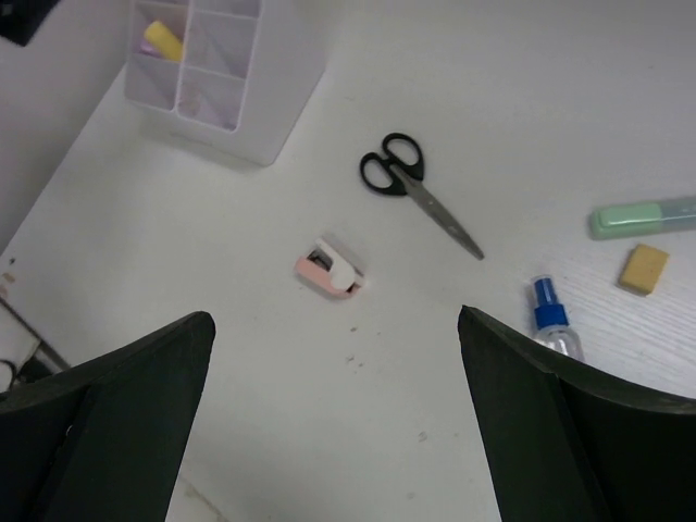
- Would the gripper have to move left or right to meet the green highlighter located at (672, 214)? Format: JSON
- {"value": "right"}
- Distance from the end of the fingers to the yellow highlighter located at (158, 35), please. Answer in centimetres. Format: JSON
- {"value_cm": 42.7}
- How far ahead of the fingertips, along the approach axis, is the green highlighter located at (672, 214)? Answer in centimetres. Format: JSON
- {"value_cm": 15.2}
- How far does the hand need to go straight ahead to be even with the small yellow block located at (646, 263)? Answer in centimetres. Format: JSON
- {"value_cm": 12.2}
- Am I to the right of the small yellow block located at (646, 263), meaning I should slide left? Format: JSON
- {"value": false}
